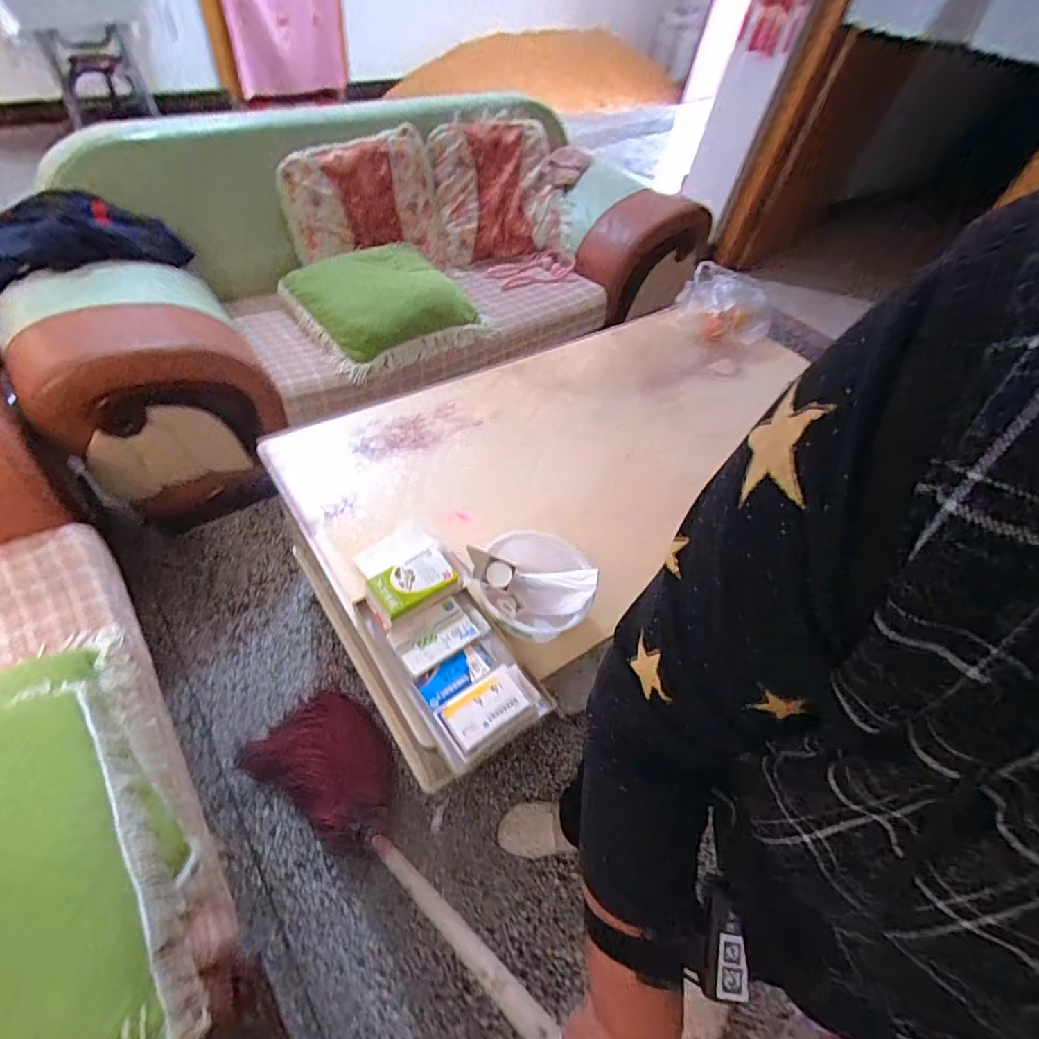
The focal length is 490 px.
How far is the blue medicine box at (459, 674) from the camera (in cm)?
71.1
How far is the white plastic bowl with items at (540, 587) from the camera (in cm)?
77.6
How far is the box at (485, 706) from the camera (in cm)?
67.6
